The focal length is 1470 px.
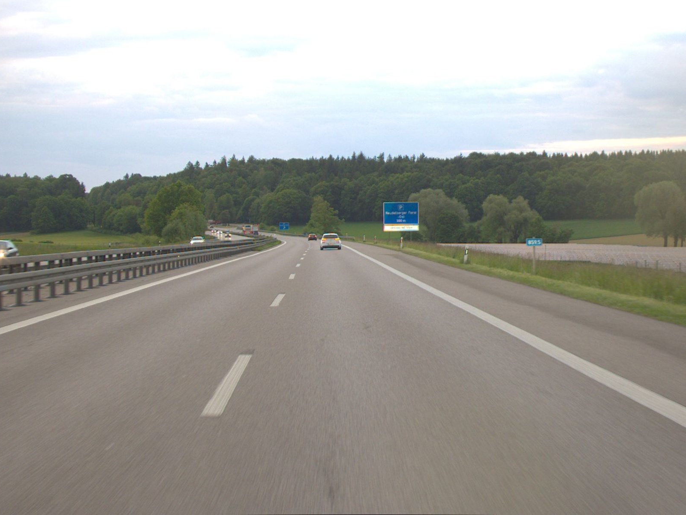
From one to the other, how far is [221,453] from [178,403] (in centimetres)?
312

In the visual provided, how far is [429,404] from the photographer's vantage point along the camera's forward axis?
1344cm

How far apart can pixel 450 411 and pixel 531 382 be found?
2721 mm

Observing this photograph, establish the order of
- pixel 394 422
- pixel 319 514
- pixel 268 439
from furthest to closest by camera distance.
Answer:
pixel 394 422, pixel 268 439, pixel 319 514

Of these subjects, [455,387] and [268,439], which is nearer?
[268,439]

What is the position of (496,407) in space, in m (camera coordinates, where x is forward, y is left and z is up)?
(13.24, -1.39, -1.34)

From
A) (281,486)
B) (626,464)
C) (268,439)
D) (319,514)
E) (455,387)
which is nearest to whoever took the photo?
(319,514)

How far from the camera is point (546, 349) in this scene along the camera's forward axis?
19709 mm

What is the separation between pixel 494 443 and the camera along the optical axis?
35.8 ft

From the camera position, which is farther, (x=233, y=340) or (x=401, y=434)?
(x=233, y=340)

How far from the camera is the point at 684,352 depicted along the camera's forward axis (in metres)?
19.4

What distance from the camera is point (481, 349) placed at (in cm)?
1964

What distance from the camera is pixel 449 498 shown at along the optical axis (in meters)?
8.64

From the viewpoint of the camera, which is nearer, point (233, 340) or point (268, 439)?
point (268, 439)

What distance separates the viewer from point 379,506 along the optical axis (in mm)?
8445

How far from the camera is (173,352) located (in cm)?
1927

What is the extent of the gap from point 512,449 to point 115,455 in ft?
9.21

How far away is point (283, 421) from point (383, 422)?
0.83m

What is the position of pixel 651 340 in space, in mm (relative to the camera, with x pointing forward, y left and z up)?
(21462, -4510, -1209)

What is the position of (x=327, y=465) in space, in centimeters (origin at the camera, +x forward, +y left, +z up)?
(994, 10, -139)

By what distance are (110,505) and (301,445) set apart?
262 cm

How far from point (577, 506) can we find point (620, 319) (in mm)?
18693

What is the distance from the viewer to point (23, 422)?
12.1 meters
